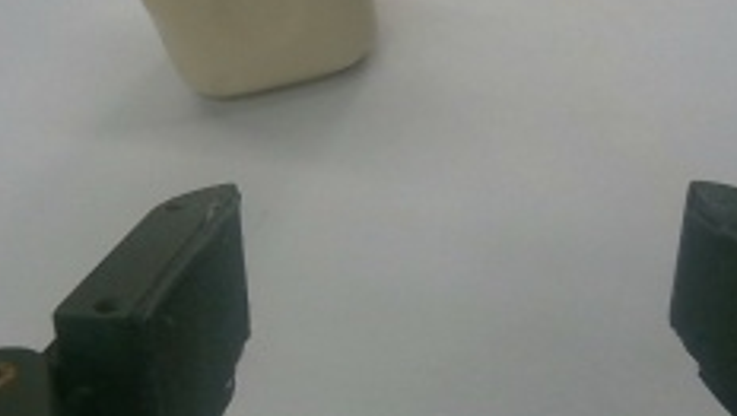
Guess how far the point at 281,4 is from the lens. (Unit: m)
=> 0.252
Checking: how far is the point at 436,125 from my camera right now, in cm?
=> 25.4
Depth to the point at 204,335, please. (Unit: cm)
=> 8.6
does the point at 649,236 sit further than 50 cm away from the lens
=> No.
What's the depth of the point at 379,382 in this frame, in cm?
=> 18.6
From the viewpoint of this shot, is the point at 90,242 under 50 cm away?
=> Yes.
